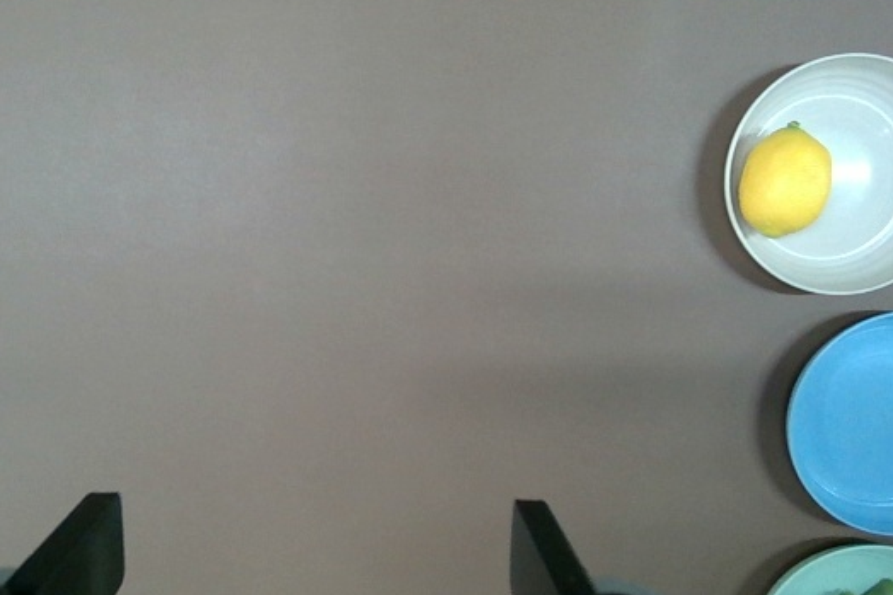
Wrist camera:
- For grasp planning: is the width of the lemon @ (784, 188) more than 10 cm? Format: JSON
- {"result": false}
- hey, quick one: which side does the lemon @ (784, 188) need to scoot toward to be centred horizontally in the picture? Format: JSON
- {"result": "left"}
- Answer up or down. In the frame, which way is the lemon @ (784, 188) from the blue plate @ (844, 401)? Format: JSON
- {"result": "up"}
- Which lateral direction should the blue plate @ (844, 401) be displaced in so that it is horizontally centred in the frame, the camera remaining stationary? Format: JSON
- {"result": "left"}
